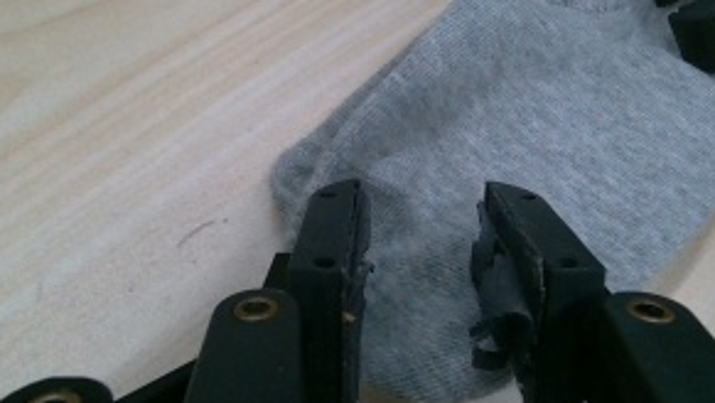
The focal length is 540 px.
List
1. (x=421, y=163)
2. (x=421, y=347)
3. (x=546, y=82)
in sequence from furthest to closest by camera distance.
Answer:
(x=546, y=82) → (x=421, y=163) → (x=421, y=347)

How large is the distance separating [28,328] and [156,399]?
5.7cm

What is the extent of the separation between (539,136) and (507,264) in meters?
0.044

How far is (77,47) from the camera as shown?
138 mm

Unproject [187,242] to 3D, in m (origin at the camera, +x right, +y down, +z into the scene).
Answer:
(-0.037, 0.009, 0.118)

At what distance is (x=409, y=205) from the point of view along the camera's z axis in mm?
106

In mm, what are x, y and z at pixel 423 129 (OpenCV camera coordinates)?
(14, -15, 112)

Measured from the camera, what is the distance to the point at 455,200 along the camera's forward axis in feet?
0.353

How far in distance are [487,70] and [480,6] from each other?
19 millimetres

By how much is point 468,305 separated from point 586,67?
3.17 inches

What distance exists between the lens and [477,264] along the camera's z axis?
0.311 feet

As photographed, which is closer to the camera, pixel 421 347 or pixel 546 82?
pixel 421 347

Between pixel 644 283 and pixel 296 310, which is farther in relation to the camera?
pixel 644 283

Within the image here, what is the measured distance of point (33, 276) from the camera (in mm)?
111

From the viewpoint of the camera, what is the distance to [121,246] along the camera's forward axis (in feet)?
0.380

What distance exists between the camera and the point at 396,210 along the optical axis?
0.105 m

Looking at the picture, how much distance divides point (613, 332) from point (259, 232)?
7.8 centimetres

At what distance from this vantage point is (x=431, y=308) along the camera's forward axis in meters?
0.095

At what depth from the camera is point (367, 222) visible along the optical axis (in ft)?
0.322

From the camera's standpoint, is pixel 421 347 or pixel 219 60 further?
pixel 219 60

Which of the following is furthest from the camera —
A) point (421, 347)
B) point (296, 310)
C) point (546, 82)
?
point (546, 82)

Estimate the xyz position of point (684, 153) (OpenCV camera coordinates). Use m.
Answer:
(0.082, -0.012, 0.131)
